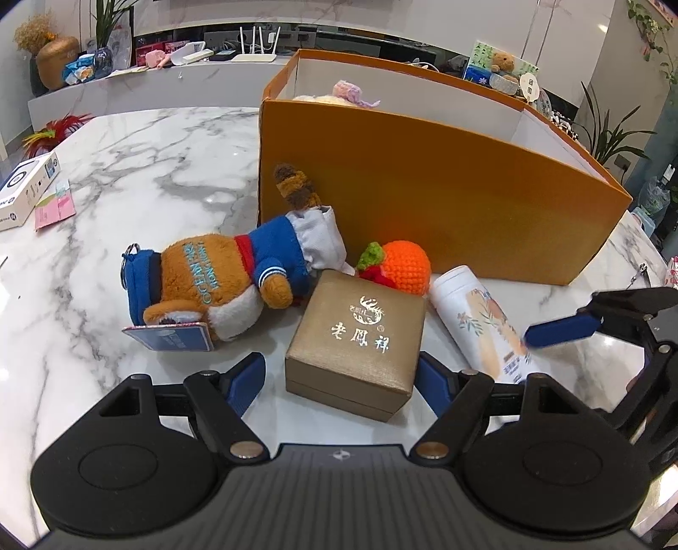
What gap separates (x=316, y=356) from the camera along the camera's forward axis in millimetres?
131

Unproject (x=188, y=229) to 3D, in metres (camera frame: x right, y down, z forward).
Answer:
(-0.125, -0.045, 0.235)

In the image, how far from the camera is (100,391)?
0.455 feet

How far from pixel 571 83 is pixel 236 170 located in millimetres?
1984

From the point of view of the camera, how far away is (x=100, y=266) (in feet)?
0.639

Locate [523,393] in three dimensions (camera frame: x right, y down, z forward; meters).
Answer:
(0.059, 0.035, 0.085)

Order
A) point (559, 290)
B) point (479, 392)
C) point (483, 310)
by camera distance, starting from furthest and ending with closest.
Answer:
1. point (559, 290)
2. point (483, 310)
3. point (479, 392)

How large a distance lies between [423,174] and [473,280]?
82 mm

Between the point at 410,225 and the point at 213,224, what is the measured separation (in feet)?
0.510

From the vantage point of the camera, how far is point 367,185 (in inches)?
6.95

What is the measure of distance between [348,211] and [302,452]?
154mm

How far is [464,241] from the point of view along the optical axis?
21.3 centimetres

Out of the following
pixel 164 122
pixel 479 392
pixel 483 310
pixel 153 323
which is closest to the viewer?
pixel 479 392

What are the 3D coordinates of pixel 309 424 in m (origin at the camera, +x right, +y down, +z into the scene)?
(-0.016, 0.073, 0.153)

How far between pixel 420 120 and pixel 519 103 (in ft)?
0.964

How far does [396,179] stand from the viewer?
17.4cm

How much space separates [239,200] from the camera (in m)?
0.265

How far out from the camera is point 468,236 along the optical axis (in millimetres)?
209

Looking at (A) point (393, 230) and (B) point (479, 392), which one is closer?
(B) point (479, 392)

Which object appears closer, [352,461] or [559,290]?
[352,461]

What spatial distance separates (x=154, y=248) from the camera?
0.216 metres

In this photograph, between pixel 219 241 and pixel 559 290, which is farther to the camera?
pixel 559 290

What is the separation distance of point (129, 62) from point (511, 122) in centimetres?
182.9
